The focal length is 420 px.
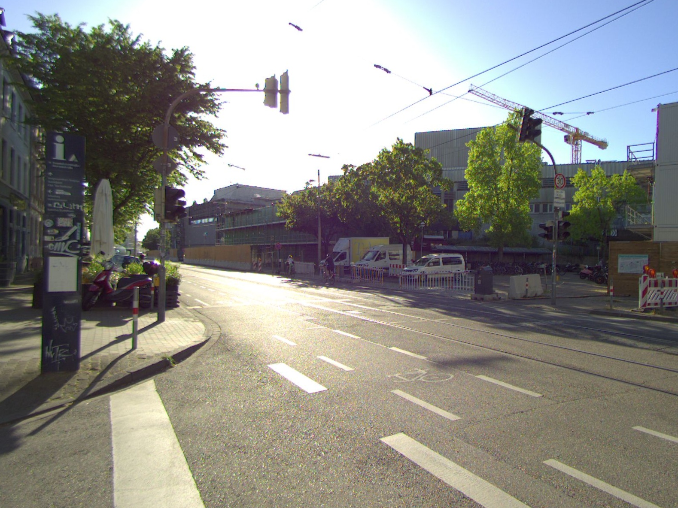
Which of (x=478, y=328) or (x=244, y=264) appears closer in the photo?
(x=478, y=328)

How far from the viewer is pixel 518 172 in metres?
41.2

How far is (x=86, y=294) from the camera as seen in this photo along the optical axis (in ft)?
34.8

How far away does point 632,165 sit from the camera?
20651 millimetres

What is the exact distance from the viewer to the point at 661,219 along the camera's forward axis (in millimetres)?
19839

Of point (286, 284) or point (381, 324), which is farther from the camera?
point (286, 284)

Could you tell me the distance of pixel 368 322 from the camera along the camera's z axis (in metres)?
9.86

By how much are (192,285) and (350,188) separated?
47.9 ft

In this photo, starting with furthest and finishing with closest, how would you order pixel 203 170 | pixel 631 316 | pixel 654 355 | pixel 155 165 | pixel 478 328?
pixel 203 170 > pixel 631 316 > pixel 155 165 > pixel 478 328 > pixel 654 355

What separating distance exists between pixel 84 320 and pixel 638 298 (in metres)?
16.1

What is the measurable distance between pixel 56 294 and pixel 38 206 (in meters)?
1.03

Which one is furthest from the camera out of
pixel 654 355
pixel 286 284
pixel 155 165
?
pixel 286 284

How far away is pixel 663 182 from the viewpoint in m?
19.8

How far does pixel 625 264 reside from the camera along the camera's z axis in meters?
19.8

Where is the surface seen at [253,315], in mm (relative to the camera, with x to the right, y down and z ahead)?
(-2247, 1569, 11093)

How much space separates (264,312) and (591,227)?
43695 mm

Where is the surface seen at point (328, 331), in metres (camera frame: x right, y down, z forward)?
(-0.22, 1.51, 8.55)

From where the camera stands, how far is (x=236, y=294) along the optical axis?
16338 mm

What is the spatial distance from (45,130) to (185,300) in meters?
10.2

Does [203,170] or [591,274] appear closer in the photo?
[203,170]

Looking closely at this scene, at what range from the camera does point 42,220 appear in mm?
5085

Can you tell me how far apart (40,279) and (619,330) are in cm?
1126

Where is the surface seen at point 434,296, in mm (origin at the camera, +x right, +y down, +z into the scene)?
(3937, 1694, 17368)
